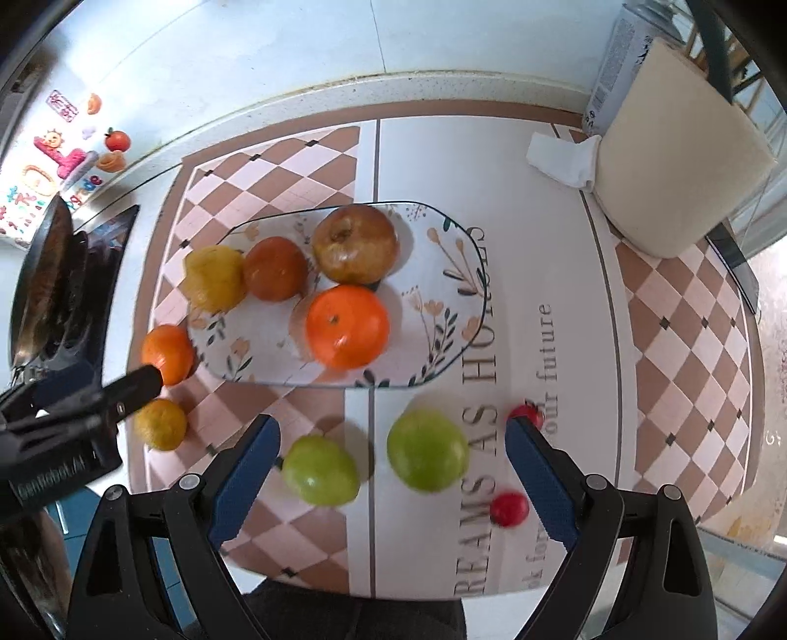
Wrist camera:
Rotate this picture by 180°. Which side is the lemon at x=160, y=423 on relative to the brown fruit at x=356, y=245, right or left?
Right
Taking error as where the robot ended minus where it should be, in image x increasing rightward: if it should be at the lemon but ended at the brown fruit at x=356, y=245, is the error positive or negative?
Positive
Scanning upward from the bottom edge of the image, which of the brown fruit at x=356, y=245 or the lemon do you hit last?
The brown fruit
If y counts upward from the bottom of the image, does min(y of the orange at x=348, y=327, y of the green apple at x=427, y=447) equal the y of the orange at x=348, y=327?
No
